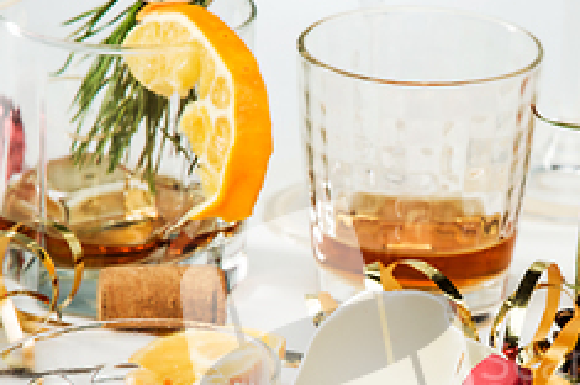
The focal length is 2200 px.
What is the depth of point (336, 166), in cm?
82.8
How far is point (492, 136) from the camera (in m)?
0.815
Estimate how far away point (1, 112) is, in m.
0.820
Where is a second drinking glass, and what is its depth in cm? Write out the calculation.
Position in the image: (418, 144)
Opposite edges: (410, 8), (423, 282)
Size in pixels = sqrt((423 - 410)**2 + (282 - 8)**2) = 274 px
Physical size ~ 10.2 cm
Distance from the camera = focal length * physical size / size in pixels = 2200 * 10.2 / 274 = 81.9 cm
